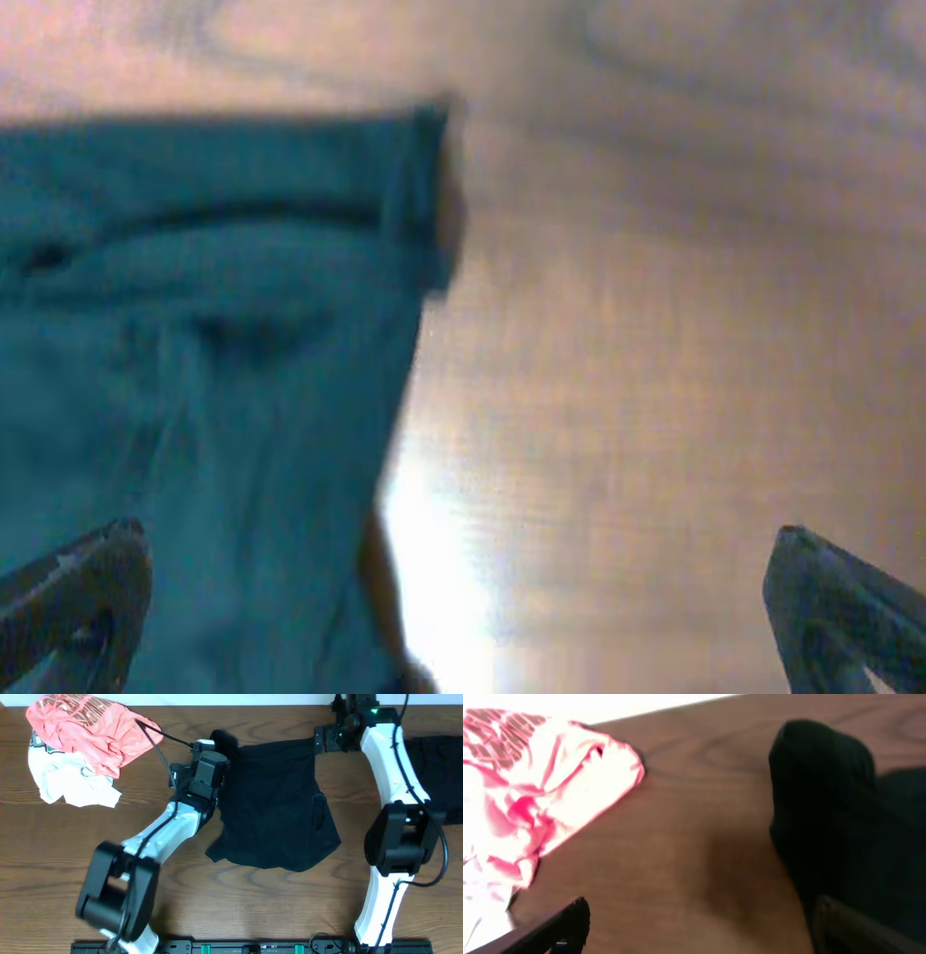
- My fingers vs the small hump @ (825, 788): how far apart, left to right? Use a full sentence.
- Centering the tool tip on the small hump @ (825, 788) calls for a sideways translation of 123 mm right.
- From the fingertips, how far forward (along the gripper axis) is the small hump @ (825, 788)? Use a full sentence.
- Along where the gripper points, the separation between its tips and the small hump @ (825, 788) is 145 mm.
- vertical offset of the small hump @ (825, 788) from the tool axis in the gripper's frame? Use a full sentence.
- For the arm to point straight at the small hump @ (825, 788), its up/down shift in the gripper's own frame is 5 mm up.
